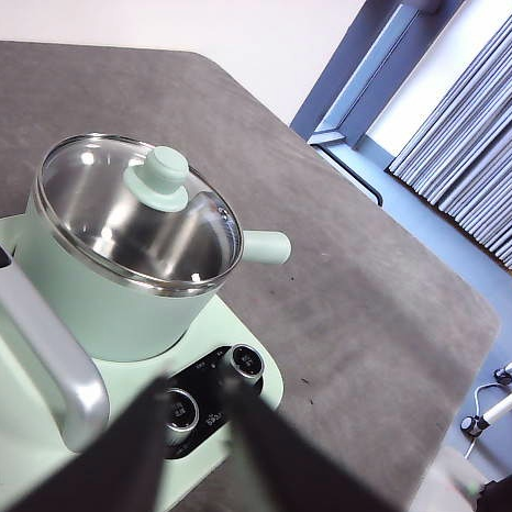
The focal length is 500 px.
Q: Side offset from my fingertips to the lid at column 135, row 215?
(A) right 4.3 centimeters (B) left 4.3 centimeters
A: (B)
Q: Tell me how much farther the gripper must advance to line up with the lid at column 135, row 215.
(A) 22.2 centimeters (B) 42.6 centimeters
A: (A)
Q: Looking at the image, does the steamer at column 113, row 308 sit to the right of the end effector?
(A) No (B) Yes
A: (A)
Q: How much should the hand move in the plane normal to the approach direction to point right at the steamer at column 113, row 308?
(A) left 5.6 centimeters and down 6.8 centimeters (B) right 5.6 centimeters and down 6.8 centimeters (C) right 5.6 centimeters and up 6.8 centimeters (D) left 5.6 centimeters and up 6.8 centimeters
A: (A)
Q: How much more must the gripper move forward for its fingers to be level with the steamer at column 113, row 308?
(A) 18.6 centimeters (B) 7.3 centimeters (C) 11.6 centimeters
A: (A)
